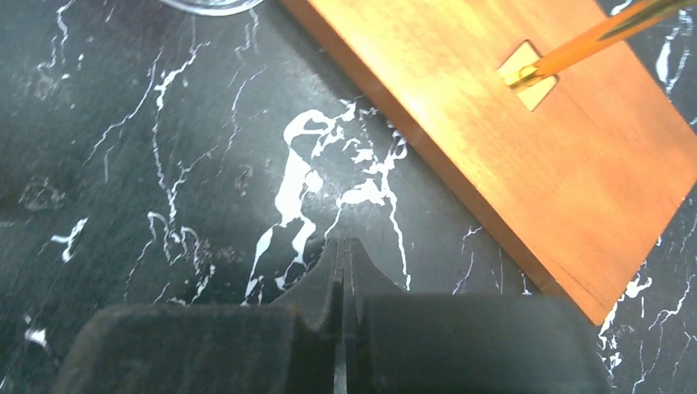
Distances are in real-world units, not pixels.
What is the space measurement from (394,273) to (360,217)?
30 millimetres

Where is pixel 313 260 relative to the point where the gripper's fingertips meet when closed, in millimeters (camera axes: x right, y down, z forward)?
(-13, 6, 2)

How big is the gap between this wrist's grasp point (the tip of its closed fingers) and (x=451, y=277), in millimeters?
56

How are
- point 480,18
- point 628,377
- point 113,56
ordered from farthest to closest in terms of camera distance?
1. point 628,377
2. point 480,18
3. point 113,56

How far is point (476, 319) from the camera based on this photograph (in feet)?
0.108

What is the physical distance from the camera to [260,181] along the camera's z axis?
148 mm

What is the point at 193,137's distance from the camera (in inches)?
5.61

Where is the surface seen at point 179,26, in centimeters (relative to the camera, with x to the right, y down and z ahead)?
(-6.9, -7.1, 14.4)

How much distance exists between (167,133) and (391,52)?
9.6 cm

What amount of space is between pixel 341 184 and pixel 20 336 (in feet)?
0.420

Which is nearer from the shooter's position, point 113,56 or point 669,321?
point 113,56

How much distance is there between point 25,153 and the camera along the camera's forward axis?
12.7cm

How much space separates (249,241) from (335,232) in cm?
3.6

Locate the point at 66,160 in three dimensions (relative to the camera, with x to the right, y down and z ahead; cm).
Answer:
(-10.4, -1.5, 13.0)

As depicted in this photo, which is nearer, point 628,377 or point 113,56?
point 113,56

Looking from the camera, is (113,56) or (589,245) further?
(589,245)

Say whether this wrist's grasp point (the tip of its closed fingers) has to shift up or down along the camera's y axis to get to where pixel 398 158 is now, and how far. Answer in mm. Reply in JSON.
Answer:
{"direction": "up", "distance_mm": 39}

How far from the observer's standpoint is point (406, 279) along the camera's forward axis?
0.162m

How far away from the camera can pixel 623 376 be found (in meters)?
0.191

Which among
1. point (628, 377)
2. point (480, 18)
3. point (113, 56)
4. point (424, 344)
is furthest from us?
point (628, 377)

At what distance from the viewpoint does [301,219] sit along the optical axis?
151 mm

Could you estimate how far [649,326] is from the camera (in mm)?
198

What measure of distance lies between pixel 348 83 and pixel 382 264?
0.083 meters

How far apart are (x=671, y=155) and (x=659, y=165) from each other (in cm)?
1.0

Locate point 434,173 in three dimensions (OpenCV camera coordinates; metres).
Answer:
(0.041, -0.013, 0.170)

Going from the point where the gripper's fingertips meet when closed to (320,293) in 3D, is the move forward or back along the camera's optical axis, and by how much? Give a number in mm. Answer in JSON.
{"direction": "back", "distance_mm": 62}

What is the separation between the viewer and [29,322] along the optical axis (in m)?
0.123
